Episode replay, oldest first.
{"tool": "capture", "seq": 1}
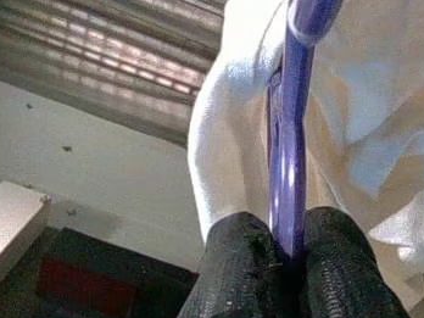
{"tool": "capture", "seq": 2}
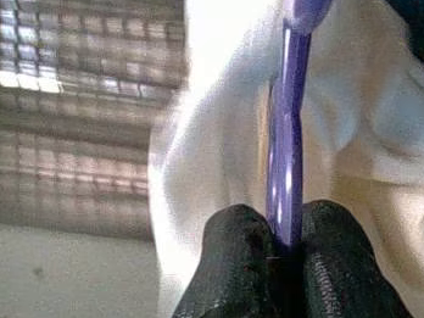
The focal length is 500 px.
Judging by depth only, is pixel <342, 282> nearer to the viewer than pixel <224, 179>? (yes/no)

Yes.

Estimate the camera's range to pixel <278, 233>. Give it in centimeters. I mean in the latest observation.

About 8.2 centimeters.

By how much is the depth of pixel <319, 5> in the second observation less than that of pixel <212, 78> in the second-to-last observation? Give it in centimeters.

5.5 centimeters.

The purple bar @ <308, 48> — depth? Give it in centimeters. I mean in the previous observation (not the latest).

About 7.5 centimeters.

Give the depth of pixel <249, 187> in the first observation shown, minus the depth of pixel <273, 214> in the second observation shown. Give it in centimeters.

4.9 centimeters.

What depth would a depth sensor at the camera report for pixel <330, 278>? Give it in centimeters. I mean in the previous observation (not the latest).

About 7.0 centimeters.

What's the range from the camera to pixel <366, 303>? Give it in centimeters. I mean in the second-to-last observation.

About 6.4 centimeters.

